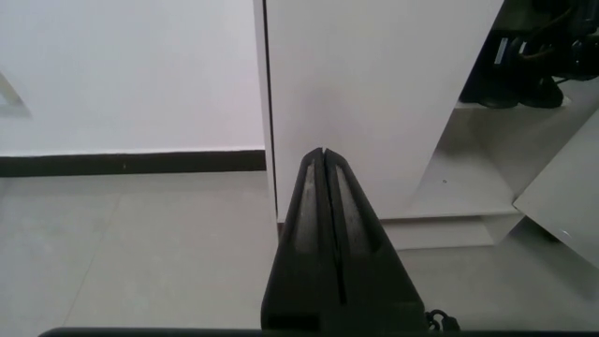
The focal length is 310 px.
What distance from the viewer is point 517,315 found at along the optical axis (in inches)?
20.25

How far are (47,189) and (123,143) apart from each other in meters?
0.20

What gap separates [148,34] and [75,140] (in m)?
0.29

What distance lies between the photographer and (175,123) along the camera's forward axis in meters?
0.60

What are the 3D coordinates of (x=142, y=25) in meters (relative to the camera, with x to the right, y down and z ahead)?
(-0.241, -0.233, 0.470)

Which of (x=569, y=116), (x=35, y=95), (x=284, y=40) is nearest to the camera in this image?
(x=284, y=40)

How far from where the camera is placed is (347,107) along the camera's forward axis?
32.6 centimetres

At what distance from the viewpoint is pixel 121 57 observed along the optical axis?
19.77 inches

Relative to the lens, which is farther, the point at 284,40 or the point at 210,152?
the point at 210,152

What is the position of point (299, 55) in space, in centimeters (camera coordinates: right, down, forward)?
(0.2, -11.0, 28.1)

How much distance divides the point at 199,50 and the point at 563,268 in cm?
78.5

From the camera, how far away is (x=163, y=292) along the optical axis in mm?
519

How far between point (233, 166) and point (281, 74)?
41.1 centimetres

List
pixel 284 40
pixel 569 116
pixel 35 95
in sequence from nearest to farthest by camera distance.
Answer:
pixel 284 40 → pixel 569 116 → pixel 35 95

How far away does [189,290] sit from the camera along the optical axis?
52.3 centimetres

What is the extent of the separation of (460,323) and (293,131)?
1.448 ft

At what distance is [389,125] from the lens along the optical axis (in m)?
0.35

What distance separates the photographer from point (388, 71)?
0.980ft

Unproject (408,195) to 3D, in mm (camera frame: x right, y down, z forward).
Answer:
(166, 32, 448)

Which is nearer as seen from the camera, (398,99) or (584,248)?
(398,99)

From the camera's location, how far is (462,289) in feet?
1.77

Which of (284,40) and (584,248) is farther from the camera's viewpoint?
(584,248)

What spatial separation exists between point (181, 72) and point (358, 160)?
0.35m
